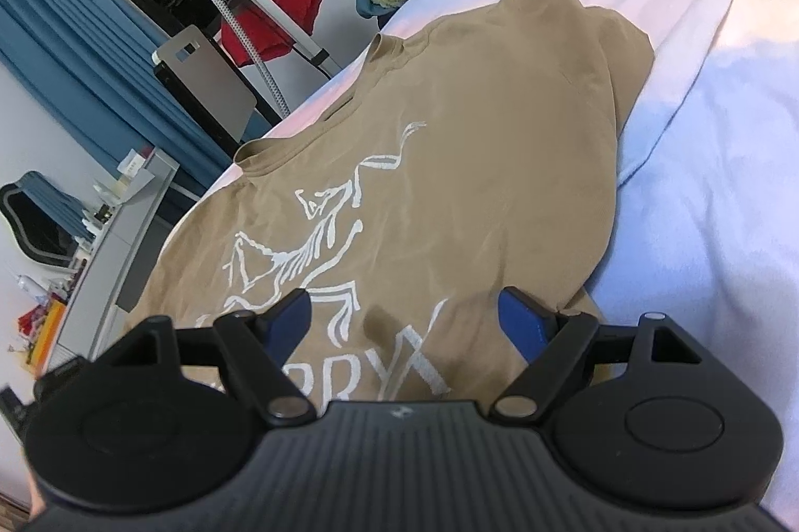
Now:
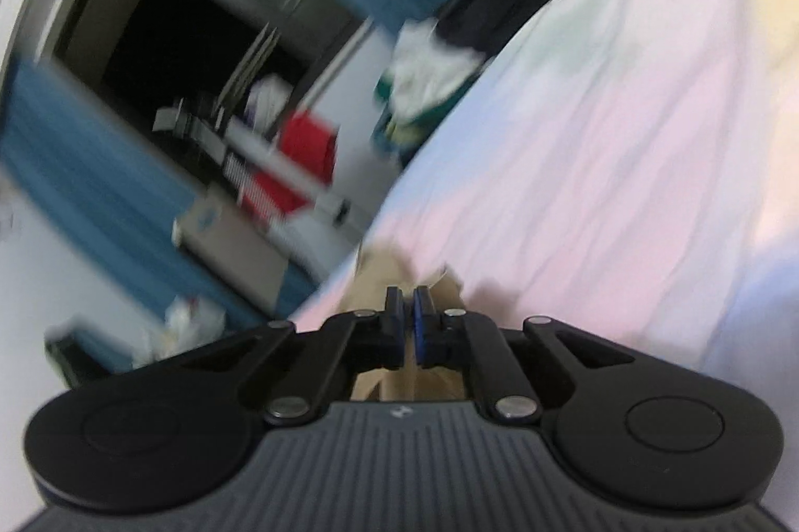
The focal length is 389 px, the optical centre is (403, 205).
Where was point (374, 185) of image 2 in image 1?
[347, 45]
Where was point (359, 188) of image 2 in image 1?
[331, 46]
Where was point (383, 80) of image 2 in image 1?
out of view
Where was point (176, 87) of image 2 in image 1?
out of view
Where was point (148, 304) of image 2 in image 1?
[102, 154]
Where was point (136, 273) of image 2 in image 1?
[94, 120]
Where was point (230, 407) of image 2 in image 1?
on the gripper
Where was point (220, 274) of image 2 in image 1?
[192, 102]
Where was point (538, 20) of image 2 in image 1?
out of view
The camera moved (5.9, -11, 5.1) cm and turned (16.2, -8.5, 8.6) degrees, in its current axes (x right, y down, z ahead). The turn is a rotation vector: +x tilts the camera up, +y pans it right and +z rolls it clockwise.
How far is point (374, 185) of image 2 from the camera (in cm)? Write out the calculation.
Same point in image 1: (347, 45)
Lens distortion: too large to triangulate
Depth by eye ~ 163.2 cm
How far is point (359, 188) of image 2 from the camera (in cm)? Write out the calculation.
Same point in image 1: (331, 46)
Lens distortion: too large to triangulate
Depth by eye ~ 163.4 cm
